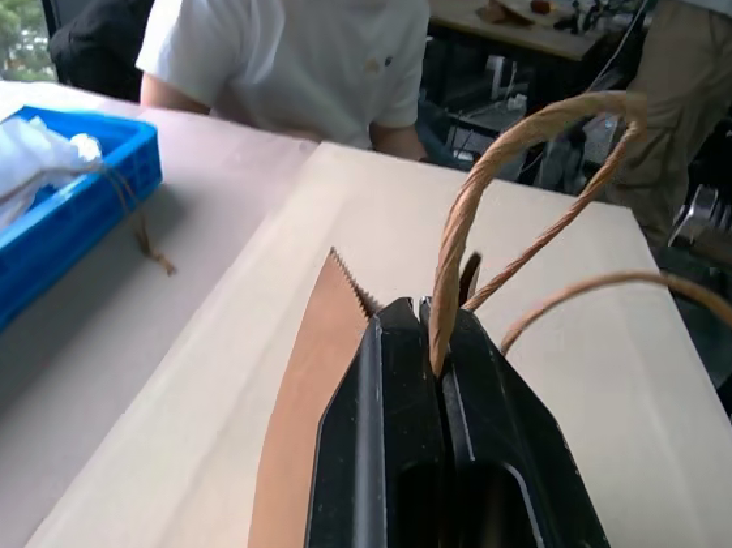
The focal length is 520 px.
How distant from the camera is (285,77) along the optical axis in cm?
75.5

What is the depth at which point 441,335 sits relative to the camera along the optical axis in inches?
2.84

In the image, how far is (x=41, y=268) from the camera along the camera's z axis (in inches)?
13.47

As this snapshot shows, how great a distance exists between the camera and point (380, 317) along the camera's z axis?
0.263 ft

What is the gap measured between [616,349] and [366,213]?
25.7cm

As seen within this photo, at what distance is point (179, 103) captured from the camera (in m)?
0.688

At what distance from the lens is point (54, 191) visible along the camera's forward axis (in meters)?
0.374

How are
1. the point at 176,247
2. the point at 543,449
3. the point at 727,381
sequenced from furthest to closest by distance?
the point at 727,381
the point at 176,247
the point at 543,449

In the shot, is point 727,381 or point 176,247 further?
point 727,381

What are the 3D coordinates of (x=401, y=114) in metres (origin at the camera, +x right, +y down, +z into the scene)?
(0.064, -0.288, 0.934)

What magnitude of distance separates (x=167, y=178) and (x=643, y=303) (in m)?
0.448

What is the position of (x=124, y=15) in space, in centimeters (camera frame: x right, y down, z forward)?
(-35.9, -38.6, 77.6)

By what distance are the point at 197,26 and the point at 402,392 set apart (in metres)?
0.713

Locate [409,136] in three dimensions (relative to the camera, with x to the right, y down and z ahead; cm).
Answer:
(8.0, -25.5, 96.2)

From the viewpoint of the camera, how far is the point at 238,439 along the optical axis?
28.1 cm

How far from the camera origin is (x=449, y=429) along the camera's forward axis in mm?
63

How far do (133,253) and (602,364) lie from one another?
1.177 ft

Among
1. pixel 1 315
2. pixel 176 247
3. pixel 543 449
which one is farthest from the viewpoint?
pixel 176 247

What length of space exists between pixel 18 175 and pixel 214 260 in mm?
141

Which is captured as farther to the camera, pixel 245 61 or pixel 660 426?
pixel 245 61

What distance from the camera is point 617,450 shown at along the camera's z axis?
301mm

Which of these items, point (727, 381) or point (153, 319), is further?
point (727, 381)

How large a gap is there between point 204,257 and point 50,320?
11.6 cm
